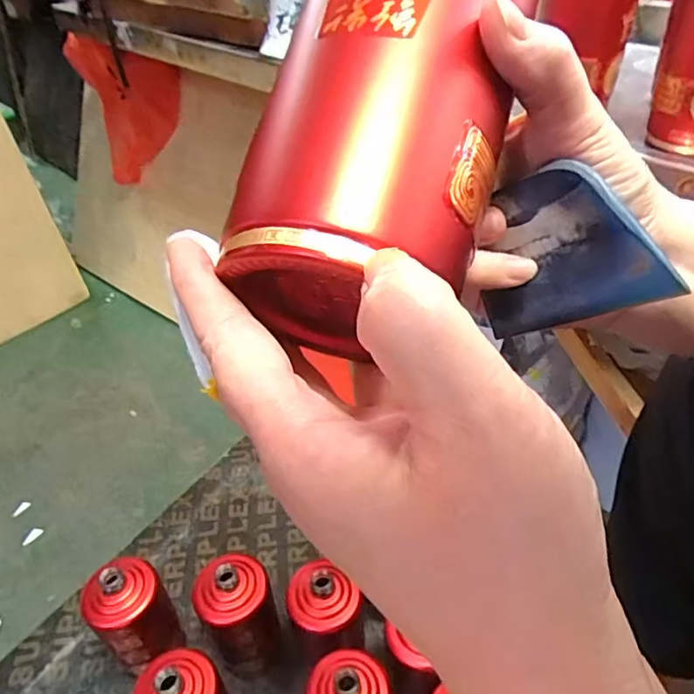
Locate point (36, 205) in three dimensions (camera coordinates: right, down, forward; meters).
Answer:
(-0.774, -0.352, 1.433)

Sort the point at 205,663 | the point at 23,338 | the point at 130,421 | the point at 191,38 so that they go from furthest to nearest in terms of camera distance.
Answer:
1. the point at 23,338
2. the point at 130,421
3. the point at 191,38
4. the point at 205,663

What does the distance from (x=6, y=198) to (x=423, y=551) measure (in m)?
1.57

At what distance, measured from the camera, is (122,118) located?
133.9 centimetres

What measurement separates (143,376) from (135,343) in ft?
0.75

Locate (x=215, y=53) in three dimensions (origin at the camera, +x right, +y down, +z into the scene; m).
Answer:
(-0.193, -0.430, 0.844)

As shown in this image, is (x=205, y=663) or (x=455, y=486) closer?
(x=455, y=486)

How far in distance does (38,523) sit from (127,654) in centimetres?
49.6

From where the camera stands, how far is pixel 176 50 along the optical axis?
2.928ft

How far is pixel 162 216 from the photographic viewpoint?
134.2cm

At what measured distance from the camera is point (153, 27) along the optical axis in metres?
0.94

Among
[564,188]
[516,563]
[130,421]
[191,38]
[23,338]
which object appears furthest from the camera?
[23,338]

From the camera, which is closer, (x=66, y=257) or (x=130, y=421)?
(x=130, y=421)

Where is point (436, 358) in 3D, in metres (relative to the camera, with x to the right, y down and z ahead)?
(0.018, 0.002, 0.119)

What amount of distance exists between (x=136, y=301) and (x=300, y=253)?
4.825ft

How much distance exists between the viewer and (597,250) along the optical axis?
20.6cm

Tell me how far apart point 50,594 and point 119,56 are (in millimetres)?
1003

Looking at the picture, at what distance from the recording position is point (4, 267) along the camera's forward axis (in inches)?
56.35

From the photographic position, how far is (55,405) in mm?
1246

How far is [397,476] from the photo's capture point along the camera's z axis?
0.410 feet

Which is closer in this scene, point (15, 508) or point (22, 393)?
point (15, 508)

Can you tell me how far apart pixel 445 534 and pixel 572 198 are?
0.451ft

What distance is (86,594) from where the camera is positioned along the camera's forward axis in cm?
63.5
